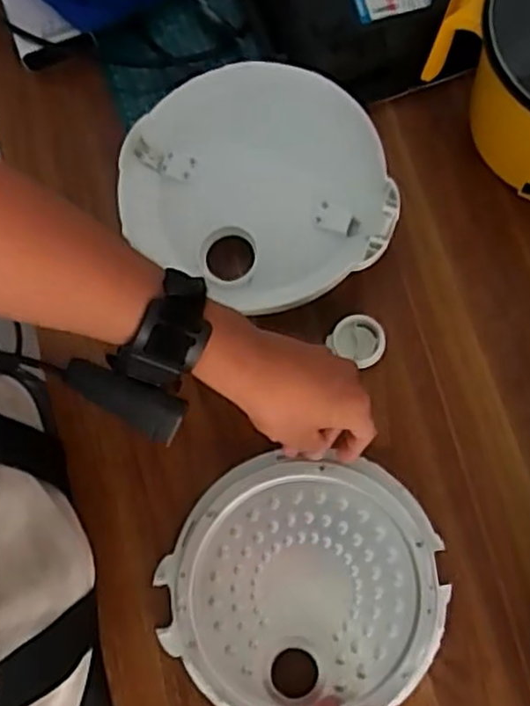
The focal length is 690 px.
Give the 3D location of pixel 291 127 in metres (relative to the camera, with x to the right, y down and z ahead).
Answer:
(0.022, -0.178, 0.541)

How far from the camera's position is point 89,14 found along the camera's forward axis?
2.078 ft

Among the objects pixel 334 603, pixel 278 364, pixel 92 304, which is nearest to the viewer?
pixel 92 304

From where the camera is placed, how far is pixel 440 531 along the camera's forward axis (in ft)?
1.698

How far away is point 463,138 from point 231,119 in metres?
0.197

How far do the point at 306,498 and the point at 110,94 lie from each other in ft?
1.362

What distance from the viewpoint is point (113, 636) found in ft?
1.712

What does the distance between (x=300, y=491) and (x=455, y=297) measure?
20.2 cm

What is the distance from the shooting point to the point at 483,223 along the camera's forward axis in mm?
562

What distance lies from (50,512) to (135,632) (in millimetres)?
137

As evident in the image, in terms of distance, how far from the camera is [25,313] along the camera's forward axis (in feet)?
1.194

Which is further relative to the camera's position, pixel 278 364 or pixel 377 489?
pixel 377 489

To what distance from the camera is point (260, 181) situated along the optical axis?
548 mm

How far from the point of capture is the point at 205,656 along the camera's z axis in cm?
50.0

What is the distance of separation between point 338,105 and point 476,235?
0.511ft

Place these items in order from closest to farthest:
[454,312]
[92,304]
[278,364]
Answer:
[92,304], [278,364], [454,312]

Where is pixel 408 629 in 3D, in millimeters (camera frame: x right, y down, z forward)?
(103, 196, 483)

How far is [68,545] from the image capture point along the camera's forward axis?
448 millimetres

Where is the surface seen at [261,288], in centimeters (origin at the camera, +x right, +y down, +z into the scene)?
(-0.2, -5.1, 54.6)

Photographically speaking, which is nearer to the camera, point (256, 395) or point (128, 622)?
point (256, 395)

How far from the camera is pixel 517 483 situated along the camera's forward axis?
1.724 feet

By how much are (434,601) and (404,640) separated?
3.4 cm

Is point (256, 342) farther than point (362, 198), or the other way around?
point (362, 198)
